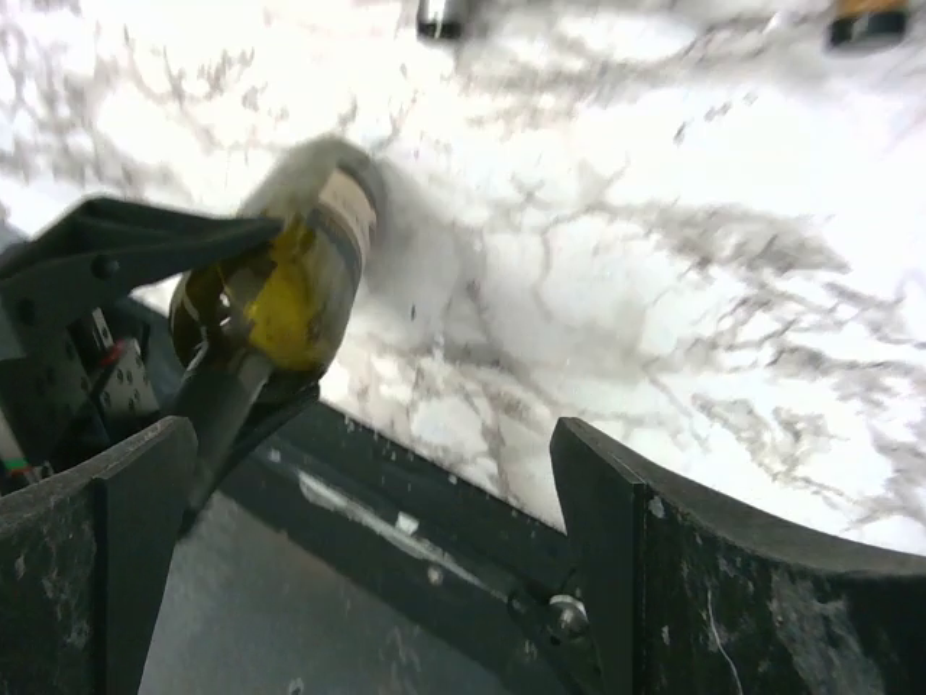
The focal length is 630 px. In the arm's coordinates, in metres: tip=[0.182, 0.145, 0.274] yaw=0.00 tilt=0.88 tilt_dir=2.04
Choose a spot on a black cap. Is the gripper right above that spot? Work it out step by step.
Black cap: pixel (868, 29)
Spot straight below the gripper: (600, 336)
Offset right in the picture ~ 0.116 m
Offset up in the picture ~ 0.136 m
Picture right, in the arm's axes = (cos(yaw), sin(yaw)) = (cos(0.00), sin(0.00)) = (1.000, 0.000)
Picture up, in the arm's axes = (-sin(yaw), cos(yaw)) = (0.000, 1.000)
Move = offset right * picture right + offset up * picture up = 0.116 * (1.000, 0.000) + 0.136 * (0.000, 1.000) = (0.116, 0.136) m
Goal = tip + move = (0.182, 0.145) + (0.116, 0.136) = (0.298, 0.281) m
Length of the move = sqrt(0.116**2 + 0.136**2) = 0.179 m
Lined up (within 0.02 m)? 0.179 >= 0.02, so no
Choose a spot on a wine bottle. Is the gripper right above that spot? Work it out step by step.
Wine bottle: pixel (259, 312)
Spot straight below the gripper: (600, 336)
Offset right in the picture ~ -0.099 m
Offset up in the picture ~ 0.023 m
Picture right, in the arm's axes = (cos(yaw), sin(yaw)) = (cos(0.00), sin(0.00)) = (1.000, 0.000)
Picture up, in the arm's axes = (-sin(yaw), cos(yaw)) = (0.000, 1.000)
Move = offset right * picture right + offset up * picture up = -0.099 * (1.000, 0.000) + 0.023 * (0.000, 1.000) = (-0.099, 0.023) m
Goal = tip + move = (0.182, 0.145) + (-0.099, 0.023) = (0.083, 0.168) m
Length of the move = sqrt((-0.099)**2 + 0.023**2) = 0.102 m
Lined up (within 0.02 m)? 0.102 >= 0.02, so no
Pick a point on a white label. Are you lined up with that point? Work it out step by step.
White label: pixel (345, 199)
Spot straight below the gripper: (600, 336)
Offset right in the picture ~ -0.108 m
Offset up in the picture ~ 0.077 m
Picture right, in the arm's axes = (cos(yaw), sin(yaw)) = (cos(0.00), sin(0.00)) = (1.000, 0.000)
Picture up, in the arm's axes = (-sin(yaw), cos(yaw)) = (0.000, 1.000)
Move = offset right * picture right + offset up * picture up = -0.108 * (1.000, 0.000) + 0.077 * (0.000, 1.000) = (-0.108, 0.077) m
Goal = tip + move = (0.182, 0.145) + (-0.108, 0.077) = (0.074, 0.222) m
Length of the move = sqrt((-0.108)**2 + 0.077**2) = 0.133 m
Lined up (within 0.02 m)? 0.133 >= 0.02, so no
